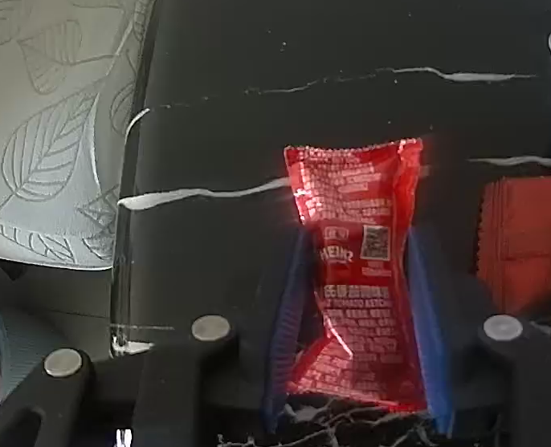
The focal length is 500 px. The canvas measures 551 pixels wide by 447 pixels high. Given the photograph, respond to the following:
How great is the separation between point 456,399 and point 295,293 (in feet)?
0.132

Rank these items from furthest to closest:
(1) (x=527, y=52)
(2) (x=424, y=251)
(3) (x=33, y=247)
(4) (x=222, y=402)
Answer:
(3) (x=33, y=247) → (1) (x=527, y=52) → (2) (x=424, y=251) → (4) (x=222, y=402)

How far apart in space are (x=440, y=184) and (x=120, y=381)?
95 millimetres

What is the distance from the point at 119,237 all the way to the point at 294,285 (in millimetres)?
67

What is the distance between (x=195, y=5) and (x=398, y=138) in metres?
0.085

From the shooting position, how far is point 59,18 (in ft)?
1.692

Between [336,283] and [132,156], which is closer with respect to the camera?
[336,283]

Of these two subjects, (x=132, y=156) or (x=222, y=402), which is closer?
(x=222, y=402)

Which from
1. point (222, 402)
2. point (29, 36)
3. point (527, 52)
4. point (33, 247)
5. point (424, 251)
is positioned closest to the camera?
point (222, 402)

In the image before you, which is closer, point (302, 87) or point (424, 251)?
point (424, 251)

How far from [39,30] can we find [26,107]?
0.341 feet

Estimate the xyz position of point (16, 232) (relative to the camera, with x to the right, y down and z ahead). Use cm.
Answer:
(-26.5, 2.4, 45.9)

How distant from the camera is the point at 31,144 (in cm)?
47.4

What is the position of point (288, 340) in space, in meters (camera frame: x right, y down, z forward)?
(0.002, 0.022, 0.091)

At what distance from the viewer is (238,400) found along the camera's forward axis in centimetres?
7.3

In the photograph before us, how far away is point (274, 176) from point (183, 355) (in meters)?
0.070

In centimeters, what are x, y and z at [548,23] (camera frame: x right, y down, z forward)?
(9.1, -6.4, 13.6)

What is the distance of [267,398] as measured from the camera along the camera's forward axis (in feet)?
0.242

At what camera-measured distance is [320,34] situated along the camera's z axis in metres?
0.147

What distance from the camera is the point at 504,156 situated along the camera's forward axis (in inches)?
5.03

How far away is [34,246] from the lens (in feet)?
1.519

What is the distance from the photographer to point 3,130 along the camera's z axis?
0.480 metres

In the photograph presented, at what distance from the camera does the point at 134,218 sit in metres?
0.141
